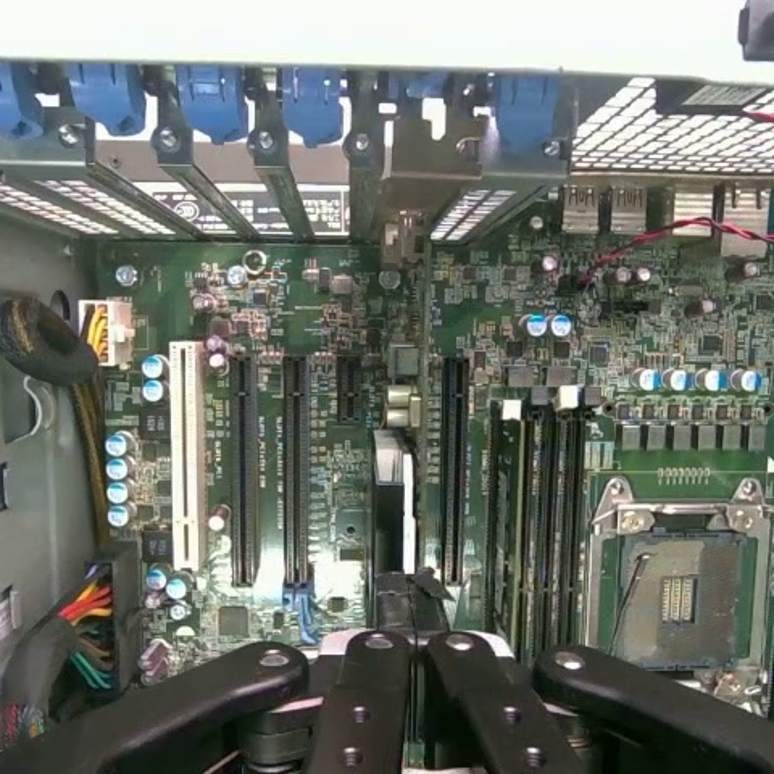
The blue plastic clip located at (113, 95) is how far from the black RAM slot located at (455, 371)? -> The segment joining the black RAM slot located at (455, 371) and the blue plastic clip located at (113, 95) has a length of 6.1 inches.
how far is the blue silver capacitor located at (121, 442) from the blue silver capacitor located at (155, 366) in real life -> Between the blue silver capacitor located at (155, 366) and the blue silver capacitor located at (121, 442), the distance is 1.2 inches.
